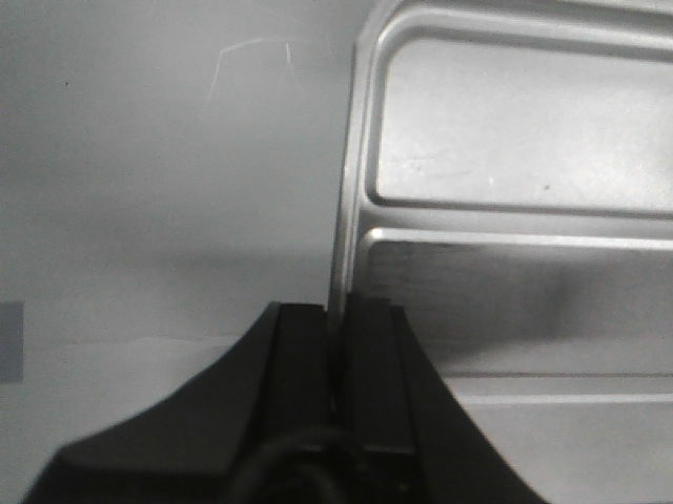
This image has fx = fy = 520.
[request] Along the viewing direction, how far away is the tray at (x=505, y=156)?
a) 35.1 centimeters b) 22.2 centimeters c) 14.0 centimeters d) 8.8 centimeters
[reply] c
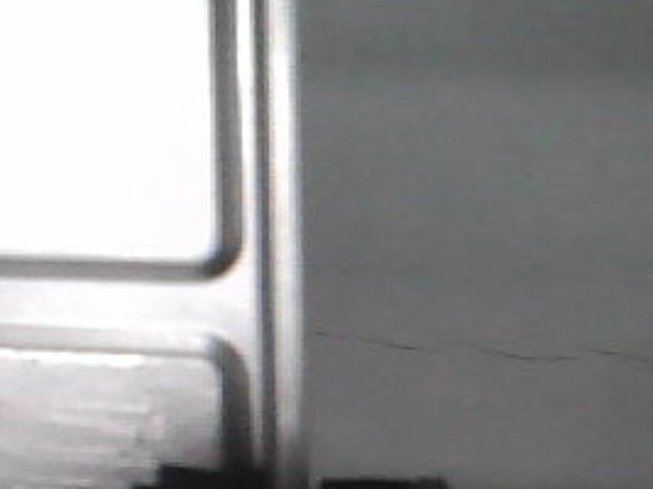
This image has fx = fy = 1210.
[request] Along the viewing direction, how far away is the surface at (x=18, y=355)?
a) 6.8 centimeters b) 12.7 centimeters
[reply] b
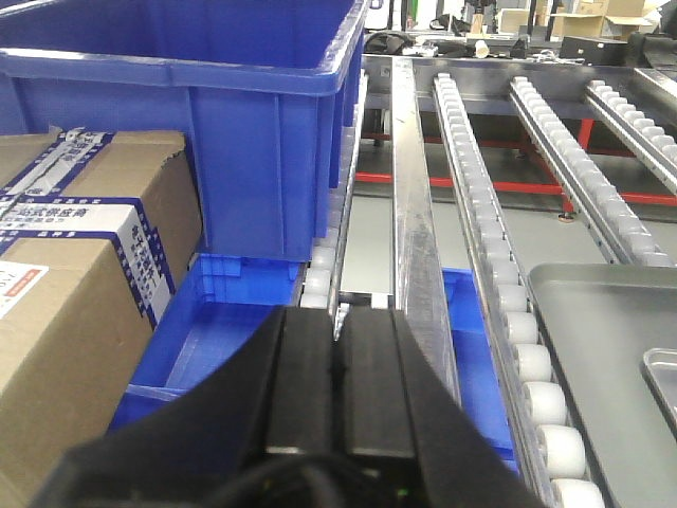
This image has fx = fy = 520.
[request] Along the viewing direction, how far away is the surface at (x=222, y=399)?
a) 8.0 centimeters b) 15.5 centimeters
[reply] a
